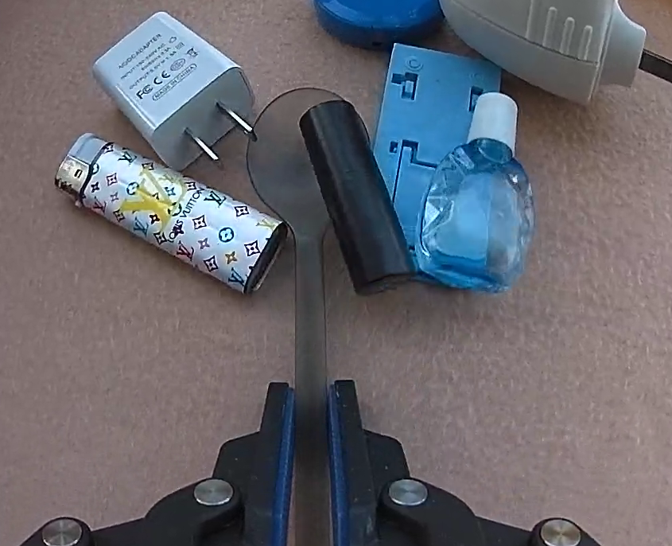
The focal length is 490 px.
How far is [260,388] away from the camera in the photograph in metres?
0.13

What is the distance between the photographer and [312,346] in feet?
0.42

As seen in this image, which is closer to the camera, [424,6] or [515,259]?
[515,259]

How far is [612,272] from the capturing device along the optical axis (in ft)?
0.43

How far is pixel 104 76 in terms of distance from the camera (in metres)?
0.14

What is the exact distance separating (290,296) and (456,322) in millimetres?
47

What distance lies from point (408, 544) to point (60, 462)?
0.12 meters

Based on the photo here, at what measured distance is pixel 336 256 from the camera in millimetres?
139

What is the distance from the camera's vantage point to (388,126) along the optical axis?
143mm

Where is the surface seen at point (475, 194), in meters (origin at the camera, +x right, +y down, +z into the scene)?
(0.036, -0.020, 0.121)

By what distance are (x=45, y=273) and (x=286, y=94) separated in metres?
0.10

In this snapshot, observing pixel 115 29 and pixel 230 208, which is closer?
pixel 230 208

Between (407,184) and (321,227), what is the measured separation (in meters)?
0.03

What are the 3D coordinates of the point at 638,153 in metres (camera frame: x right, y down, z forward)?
(0.104, -0.040, 0.142)

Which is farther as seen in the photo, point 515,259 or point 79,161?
point 79,161

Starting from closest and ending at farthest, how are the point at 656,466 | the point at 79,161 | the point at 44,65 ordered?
the point at 656,466
the point at 79,161
the point at 44,65

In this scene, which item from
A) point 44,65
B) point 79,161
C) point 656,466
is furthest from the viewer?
point 44,65

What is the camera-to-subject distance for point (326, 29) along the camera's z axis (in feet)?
0.53

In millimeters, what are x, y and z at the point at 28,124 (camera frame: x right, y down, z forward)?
(-123, -60, 163)

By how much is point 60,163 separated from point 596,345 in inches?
7.43

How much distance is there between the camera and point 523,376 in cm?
12.7

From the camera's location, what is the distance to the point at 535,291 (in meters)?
0.13

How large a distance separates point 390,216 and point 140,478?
10.2 cm
